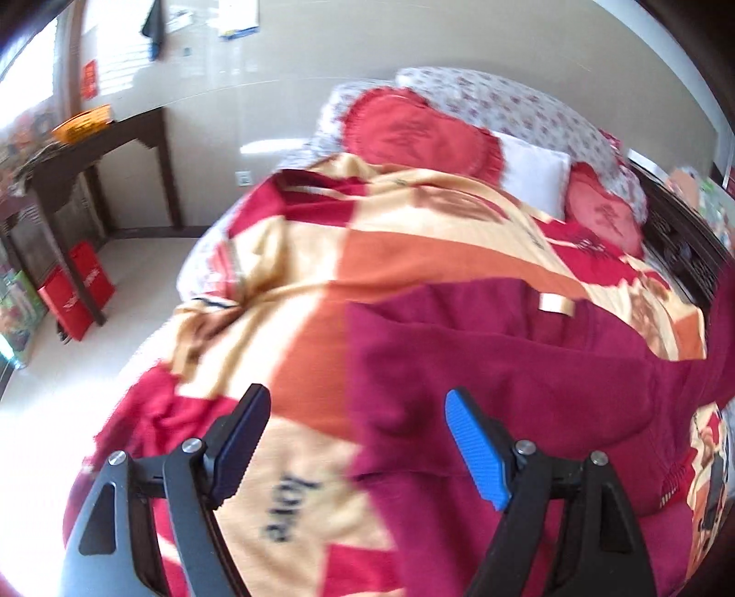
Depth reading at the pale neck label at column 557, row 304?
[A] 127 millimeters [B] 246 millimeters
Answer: B
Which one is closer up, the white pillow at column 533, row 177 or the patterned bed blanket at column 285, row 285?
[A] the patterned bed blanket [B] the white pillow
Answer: A
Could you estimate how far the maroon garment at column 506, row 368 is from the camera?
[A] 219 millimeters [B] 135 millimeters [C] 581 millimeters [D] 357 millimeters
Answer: A
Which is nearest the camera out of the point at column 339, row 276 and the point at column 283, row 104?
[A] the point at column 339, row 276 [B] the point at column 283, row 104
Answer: A
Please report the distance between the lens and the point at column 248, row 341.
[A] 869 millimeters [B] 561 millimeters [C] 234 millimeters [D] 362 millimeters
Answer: C
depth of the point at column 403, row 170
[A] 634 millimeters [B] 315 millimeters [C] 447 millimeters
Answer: C
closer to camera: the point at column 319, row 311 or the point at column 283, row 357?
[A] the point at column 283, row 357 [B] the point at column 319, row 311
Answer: A
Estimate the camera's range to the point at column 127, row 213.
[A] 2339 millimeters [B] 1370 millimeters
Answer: B
